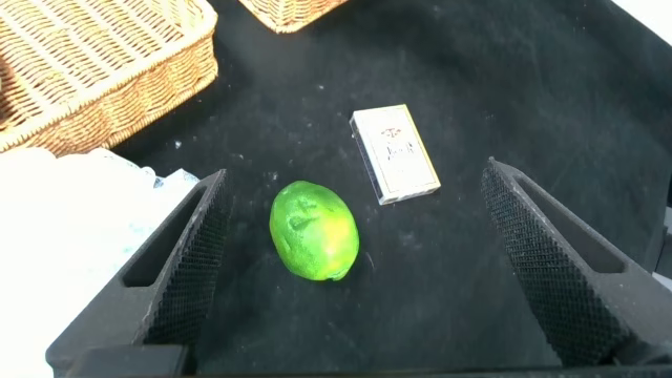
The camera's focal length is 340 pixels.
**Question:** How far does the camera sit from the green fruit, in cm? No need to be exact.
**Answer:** 24cm

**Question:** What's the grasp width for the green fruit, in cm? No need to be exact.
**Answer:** 7cm

